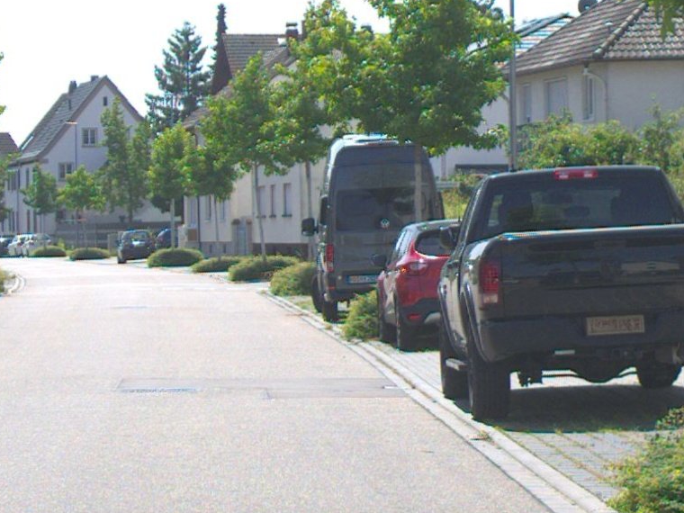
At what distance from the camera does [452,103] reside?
42.7 meters

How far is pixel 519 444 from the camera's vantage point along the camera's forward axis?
21.8m

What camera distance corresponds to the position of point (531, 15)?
43.2m

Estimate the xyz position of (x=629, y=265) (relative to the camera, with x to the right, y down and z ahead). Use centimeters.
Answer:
(213, 6, 2292)

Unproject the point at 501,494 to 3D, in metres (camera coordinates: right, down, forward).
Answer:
(0.90, 1.33, 17.38)

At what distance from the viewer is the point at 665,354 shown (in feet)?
75.2

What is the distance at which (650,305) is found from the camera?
2291 centimetres

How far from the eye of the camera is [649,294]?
22.9 metres

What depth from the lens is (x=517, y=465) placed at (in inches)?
776

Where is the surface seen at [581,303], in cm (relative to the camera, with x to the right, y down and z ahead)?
(178, 35, 2298)

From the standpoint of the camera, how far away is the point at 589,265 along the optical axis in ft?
75.4

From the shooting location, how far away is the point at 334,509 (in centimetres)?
1639

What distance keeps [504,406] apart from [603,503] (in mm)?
7239
